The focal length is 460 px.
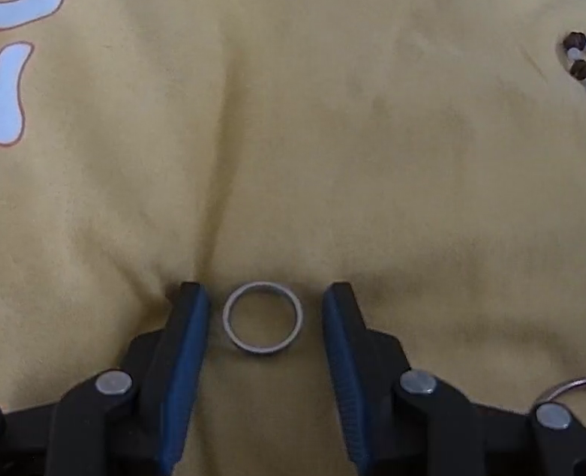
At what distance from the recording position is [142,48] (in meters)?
0.131

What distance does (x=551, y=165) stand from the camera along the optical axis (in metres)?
0.152

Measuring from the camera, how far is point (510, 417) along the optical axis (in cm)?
7.7

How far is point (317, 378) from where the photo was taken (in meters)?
0.102

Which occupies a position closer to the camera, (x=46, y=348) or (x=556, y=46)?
(x=46, y=348)

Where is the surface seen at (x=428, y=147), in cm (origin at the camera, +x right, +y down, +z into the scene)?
(4.3, -2.8, 14.0)

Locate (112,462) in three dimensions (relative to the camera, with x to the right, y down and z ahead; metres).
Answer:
(-0.028, 0.037, 0.064)

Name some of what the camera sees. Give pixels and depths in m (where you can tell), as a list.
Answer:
- yellow bedcover [274, 47]: 0.144 m
- small silver ring [262, 351]

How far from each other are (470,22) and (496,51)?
18mm

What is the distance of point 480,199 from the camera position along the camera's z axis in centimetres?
13.7

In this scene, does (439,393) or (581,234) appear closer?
(439,393)

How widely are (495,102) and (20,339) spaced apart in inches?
6.74

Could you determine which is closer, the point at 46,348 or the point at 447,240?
the point at 46,348

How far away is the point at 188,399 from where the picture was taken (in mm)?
85

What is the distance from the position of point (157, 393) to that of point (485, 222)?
106 mm

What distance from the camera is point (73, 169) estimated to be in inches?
4.22

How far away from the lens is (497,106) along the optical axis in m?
0.158

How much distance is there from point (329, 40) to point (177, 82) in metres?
0.058
